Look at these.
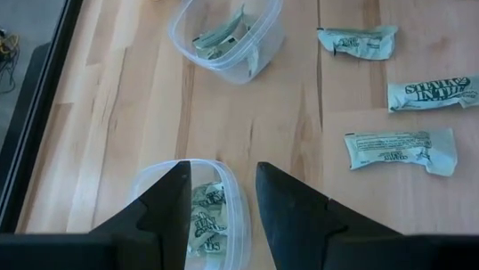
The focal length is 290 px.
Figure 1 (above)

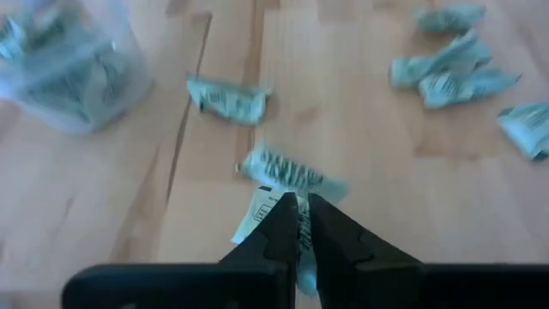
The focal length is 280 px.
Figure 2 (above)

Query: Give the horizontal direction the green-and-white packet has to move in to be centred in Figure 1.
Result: Left.
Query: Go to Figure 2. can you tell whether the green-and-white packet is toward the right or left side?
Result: Right.
